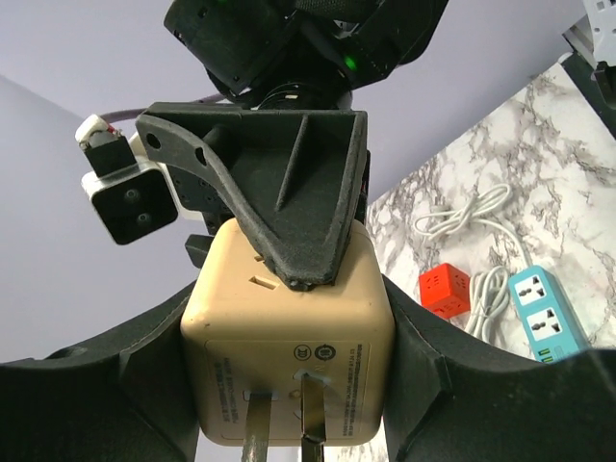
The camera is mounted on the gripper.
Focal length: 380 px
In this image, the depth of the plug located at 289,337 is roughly 4 inches.
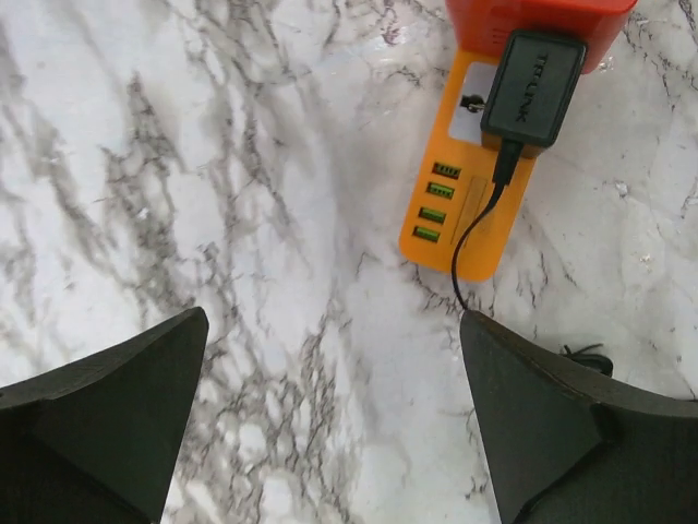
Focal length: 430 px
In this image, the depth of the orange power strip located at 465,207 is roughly 8 inches.
